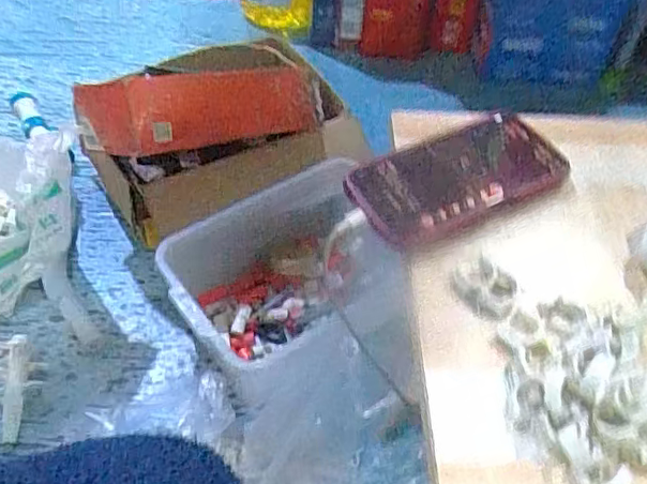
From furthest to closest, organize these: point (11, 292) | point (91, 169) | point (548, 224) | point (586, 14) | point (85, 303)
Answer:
point (586, 14)
point (91, 169)
point (85, 303)
point (11, 292)
point (548, 224)

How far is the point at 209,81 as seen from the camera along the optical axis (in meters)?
0.79

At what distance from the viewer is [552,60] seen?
1.34m

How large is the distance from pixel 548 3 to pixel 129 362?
1099mm

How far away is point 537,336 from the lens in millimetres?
373

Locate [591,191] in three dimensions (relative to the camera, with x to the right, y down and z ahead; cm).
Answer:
(20.4, -3.9, 46.0)

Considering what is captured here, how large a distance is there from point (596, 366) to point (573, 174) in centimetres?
18.3

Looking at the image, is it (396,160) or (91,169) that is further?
(91,169)

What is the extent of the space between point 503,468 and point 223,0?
55.32 inches

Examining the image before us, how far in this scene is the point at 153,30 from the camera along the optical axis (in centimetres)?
147.5

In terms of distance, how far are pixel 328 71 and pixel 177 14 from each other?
1.275 feet

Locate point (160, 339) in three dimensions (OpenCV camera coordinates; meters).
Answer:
(-0.239, 0.143, 0.887)

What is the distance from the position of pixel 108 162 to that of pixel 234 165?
185mm

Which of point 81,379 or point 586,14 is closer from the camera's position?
point 81,379

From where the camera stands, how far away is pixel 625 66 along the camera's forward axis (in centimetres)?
133.6

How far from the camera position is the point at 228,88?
811 mm

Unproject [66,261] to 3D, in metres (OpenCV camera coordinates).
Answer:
(-0.412, 0.032, 0.974)

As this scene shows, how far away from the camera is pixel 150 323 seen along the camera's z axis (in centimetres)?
90.5

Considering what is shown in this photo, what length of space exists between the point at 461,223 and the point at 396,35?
1058 millimetres

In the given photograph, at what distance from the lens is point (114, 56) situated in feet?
4.47

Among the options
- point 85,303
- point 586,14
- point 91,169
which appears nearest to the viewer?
point 85,303

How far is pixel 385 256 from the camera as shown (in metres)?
0.95

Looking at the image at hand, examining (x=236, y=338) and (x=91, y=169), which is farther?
(x=91, y=169)
